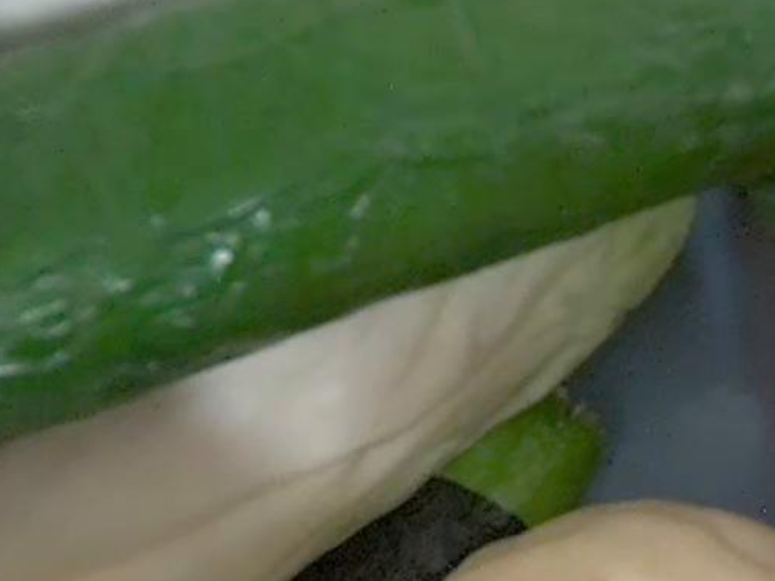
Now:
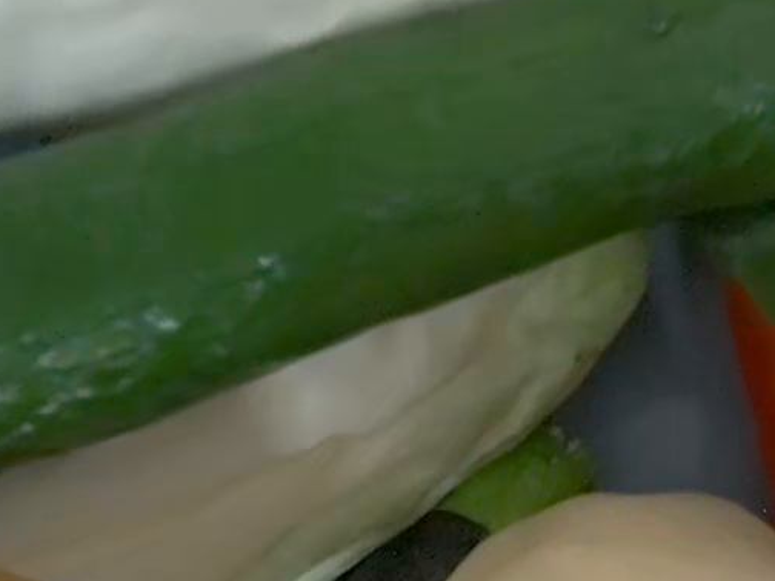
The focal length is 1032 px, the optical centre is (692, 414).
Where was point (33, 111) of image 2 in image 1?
out of view
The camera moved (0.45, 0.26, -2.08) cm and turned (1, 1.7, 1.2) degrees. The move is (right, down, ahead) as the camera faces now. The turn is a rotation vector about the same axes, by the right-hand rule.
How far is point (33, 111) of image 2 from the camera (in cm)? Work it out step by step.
In image 1: out of view, so can't triangulate
Depth ≈ 11.0 cm
